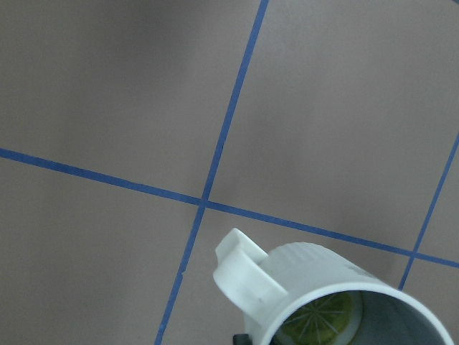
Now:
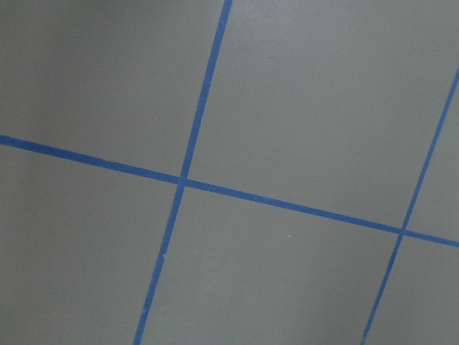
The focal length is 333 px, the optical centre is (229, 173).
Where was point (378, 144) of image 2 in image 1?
[392, 170]
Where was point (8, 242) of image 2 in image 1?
[38, 258]
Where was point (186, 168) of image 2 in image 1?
[207, 191]
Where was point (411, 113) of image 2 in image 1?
[425, 140]
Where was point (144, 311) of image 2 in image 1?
[162, 326]
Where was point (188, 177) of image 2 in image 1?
[209, 199]
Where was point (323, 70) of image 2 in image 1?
[340, 98]
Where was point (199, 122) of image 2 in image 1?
[221, 147]
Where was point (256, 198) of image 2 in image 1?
[273, 220]
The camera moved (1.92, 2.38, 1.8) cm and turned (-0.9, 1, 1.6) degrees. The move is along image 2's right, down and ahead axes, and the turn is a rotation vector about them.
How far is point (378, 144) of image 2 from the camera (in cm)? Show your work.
Match in image 1: (392, 170)
Lens distortion: small
With the camera's turn undone = (392, 170) rotated by (0.9, -1, -1.6) degrees = (385, 160)
Parallax in y = 160 − 144 = 16 px
Pixels from centre = 160 − 173 = -13 px
Depth = (focal length × move down − pixels from centre × move ahead) / parallax = (333 × 2.38 − (-13) × 1.8) / 16 = (792.54 − (-23.4)) / 16 = 815.94 / 16 = 51.0 cm
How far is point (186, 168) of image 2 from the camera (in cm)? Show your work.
Match in image 1: (207, 191)
Lens distortion: small
With the camera's turn undone = (207, 191) rotated by (0.9, -1, -1.6) degrees = (202, 186)
Parallax in y = 186 − 168 = 18 px
Pixels from centre = 186 − 173 = 13 px
Depth = (focal length × move down − pixels from centre × move ahead) / parallax = (333 × 2.38 − 13 × 1.8) / 18 = (792.54 − 23.4) / 18 = 769.14 / 18 = 42.7 cm
